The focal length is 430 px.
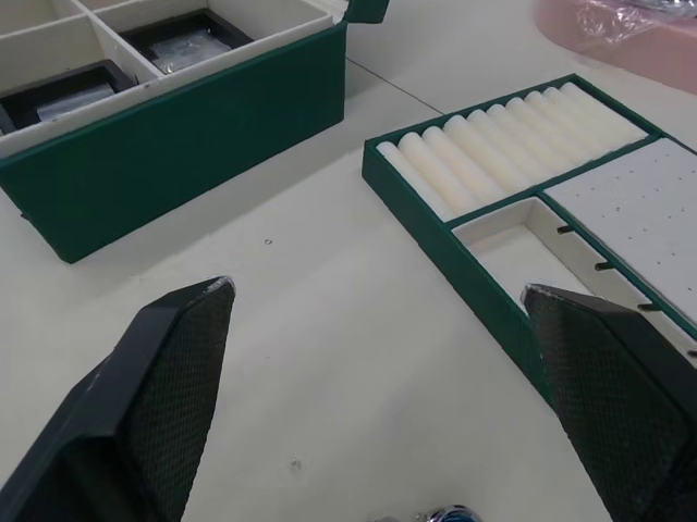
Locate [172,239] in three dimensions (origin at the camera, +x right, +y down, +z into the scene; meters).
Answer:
(-0.083, -0.010, 0.204)

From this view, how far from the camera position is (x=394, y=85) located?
288 millimetres

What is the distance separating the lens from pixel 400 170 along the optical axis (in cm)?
20.8

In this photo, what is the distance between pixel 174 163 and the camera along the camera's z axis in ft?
0.649

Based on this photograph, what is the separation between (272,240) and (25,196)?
9.8cm

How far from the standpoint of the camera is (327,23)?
21.4 centimetres

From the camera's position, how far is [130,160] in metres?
0.181

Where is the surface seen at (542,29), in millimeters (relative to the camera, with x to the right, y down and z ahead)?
(159, -187, 341)

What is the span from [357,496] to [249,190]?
152mm

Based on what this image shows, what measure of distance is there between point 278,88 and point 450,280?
4.97 inches

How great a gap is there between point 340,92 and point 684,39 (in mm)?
244

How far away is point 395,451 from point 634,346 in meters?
0.102

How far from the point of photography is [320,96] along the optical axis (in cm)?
23.7

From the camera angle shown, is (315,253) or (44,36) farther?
(44,36)

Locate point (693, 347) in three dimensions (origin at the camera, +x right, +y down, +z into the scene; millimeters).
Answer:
(131, 33, 159)

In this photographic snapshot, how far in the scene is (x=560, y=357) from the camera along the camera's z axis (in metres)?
0.086

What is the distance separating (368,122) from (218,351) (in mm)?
206

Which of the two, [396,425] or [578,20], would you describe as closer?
[396,425]

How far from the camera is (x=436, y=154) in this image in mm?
219

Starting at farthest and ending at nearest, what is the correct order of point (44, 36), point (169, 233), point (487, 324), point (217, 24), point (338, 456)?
point (217, 24) → point (44, 36) → point (169, 233) → point (487, 324) → point (338, 456)

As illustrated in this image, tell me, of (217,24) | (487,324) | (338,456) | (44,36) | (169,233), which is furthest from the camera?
(217,24)

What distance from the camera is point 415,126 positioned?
225 mm

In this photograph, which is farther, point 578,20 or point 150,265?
point 578,20
